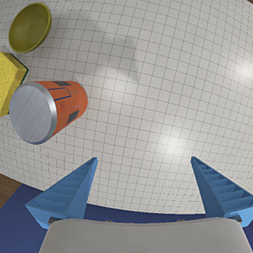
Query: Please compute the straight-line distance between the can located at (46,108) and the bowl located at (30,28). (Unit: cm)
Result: 21 cm
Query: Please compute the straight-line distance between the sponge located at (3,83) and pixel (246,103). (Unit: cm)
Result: 46 cm
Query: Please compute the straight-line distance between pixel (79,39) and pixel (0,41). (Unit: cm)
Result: 20 cm
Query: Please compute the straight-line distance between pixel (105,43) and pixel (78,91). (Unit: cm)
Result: 9 cm
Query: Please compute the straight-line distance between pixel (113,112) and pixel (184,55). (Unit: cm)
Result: 15 cm
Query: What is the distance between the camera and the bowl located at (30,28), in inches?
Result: 8 in
